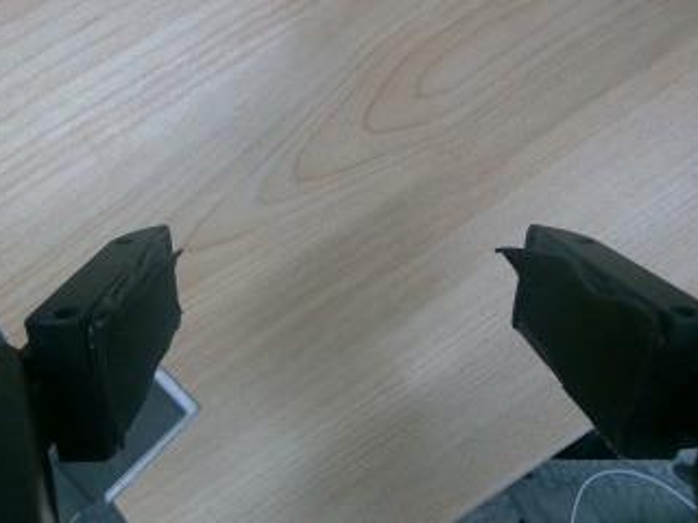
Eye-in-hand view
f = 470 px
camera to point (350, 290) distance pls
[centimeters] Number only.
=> 16.7
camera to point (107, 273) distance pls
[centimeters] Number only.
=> 8.1
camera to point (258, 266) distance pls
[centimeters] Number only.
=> 16.5
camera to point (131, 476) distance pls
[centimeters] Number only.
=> 15.8
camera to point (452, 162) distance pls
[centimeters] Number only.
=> 17.1
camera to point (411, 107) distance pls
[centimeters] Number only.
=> 17.0
